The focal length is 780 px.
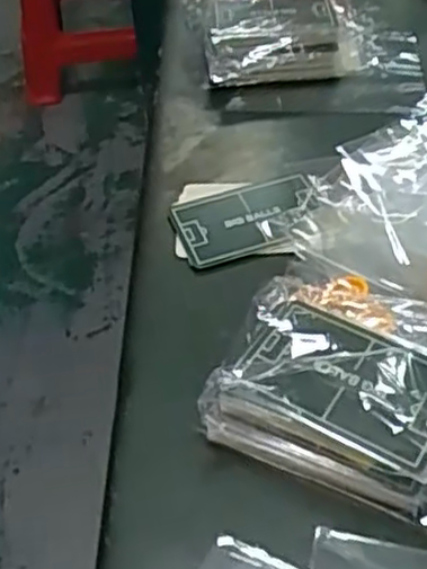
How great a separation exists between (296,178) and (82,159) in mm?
1407

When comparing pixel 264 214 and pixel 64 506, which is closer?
pixel 264 214

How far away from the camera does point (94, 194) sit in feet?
5.560

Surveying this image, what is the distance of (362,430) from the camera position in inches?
11.98

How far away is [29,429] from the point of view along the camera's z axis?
4.138 ft

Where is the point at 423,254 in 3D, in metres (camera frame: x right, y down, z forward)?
(0.108, -0.016, 0.397)

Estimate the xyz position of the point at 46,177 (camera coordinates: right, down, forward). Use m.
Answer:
(-0.372, -0.241, 1.774)

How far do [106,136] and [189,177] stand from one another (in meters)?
1.459

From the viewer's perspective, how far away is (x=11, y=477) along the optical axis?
121.1 cm

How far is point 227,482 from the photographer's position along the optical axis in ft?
1.047

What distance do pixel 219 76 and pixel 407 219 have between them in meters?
0.176

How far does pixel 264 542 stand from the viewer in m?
0.300

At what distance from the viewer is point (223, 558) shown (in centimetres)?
29.7

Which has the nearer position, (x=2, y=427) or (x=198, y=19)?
(x=198, y=19)

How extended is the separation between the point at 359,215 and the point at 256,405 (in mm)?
147

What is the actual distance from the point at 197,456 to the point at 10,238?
1.366 m

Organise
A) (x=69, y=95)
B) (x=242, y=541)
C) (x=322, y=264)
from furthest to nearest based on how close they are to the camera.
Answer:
(x=69, y=95), (x=322, y=264), (x=242, y=541)

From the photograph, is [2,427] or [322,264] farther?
[2,427]

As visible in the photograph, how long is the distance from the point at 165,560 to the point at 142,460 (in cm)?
4.5

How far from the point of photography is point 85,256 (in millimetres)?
1558

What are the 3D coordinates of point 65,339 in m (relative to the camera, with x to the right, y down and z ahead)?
(-0.256, 0.094, 1.405)

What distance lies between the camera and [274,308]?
1.162 feet

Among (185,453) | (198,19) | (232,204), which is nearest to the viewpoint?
(185,453)
